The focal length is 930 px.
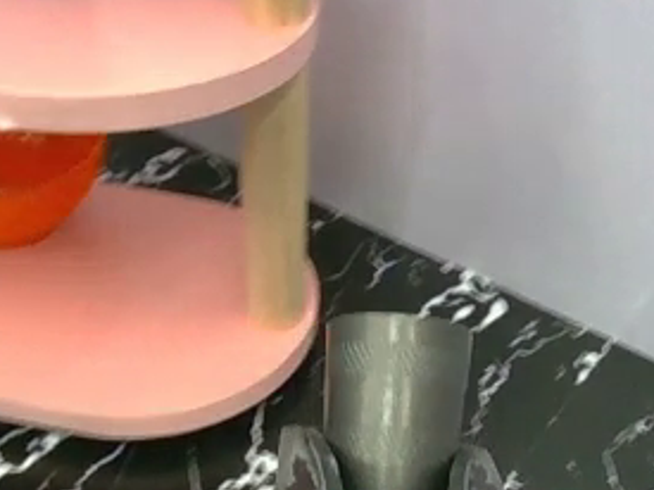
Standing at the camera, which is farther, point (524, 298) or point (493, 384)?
point (524, 298)

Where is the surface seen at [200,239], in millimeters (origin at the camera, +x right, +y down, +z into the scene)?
(-70, -2, 541)

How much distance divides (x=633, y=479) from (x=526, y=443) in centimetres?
5.6

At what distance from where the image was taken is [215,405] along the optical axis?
17.60 inches

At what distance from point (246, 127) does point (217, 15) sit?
4.9 centimetres

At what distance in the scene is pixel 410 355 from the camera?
0.420ft

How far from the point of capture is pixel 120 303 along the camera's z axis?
49.6 centimetres

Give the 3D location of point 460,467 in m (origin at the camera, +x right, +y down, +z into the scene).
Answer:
(0.018, 0.030, 0.123)

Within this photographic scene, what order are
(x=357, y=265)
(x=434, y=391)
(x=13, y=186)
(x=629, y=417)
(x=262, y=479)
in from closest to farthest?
(x=434, y=391), (x=262, y=479), (x=629, y=417), (x=13, y=186), (x=357, y=265)

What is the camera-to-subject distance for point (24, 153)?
0.537 meters

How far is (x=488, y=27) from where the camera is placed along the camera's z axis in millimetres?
489

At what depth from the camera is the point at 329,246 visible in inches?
23.24

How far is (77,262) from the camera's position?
20.54 inches

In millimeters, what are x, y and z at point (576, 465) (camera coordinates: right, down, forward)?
(126, 111, 453)

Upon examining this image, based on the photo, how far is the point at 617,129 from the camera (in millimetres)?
469

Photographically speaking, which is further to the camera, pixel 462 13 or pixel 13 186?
pixel 13 186

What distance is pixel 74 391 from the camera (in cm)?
44.8

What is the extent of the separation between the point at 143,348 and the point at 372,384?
35.9 cm

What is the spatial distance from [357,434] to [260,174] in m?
0.310

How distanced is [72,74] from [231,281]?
0.188 m

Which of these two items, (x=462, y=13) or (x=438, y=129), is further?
(x=438, y=129)

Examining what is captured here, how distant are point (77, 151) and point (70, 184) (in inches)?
1.49

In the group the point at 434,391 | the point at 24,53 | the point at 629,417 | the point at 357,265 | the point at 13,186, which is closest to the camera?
the point at 434,391
